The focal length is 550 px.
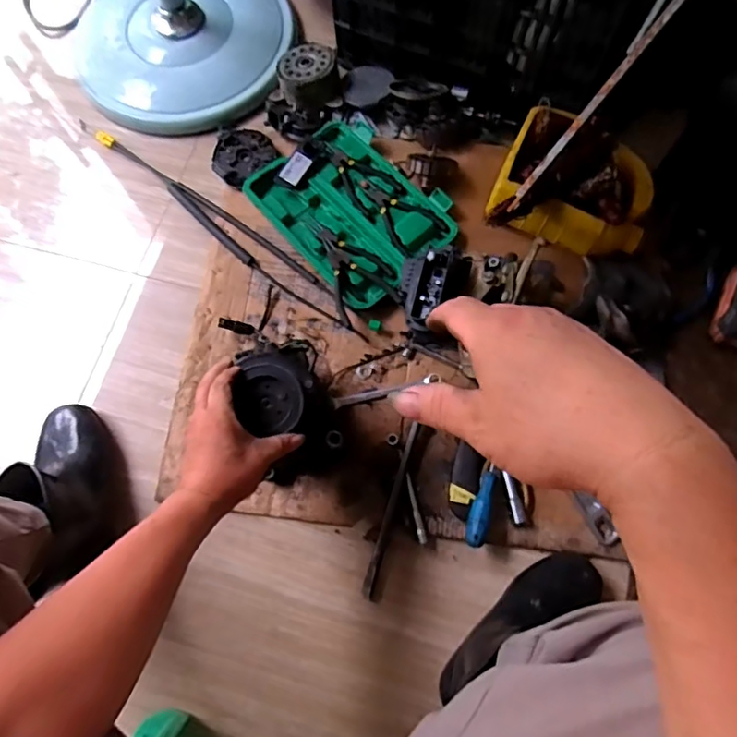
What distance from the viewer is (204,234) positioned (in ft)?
2.88

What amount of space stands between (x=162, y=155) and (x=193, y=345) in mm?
378

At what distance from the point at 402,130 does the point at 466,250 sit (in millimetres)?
268

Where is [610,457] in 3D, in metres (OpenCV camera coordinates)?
(0.090, 0.033, 0.204)

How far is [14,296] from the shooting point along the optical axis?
104.1 centimetres

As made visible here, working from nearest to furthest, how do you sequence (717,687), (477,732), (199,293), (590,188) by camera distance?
(717,687) < (477,732) < (590,188) < (199,293)

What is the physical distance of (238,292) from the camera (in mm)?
854

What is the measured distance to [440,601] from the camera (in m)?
0.71

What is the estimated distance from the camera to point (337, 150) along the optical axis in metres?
0.91

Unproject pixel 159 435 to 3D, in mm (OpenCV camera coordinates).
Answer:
(-298, 95, 778)

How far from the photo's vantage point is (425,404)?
27.8 cm

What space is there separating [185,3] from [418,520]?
988 mm

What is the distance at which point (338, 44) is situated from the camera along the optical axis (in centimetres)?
100.8

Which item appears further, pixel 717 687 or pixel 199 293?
pixel 199 293

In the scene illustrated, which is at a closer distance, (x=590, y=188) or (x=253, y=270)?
(x=590, y=188)

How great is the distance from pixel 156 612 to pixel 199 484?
11.3cm

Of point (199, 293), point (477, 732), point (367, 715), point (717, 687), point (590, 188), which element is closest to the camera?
point (717, 687)

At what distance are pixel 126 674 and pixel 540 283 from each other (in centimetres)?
71.1

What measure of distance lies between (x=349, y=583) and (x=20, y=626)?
1.396ft

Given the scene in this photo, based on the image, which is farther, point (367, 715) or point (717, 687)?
point (367, 715)

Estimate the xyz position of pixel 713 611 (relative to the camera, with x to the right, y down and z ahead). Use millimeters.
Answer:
(116, 82, 184)

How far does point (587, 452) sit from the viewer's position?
0.21 meters

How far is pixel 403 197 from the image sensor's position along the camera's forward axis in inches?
34.77
